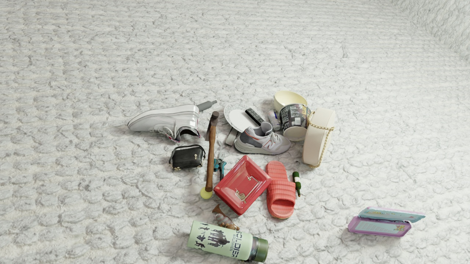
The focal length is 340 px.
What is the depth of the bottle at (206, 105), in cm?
139.3
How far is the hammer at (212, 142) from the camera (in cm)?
117.0
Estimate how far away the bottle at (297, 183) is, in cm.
122.0
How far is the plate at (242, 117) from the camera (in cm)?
138.0
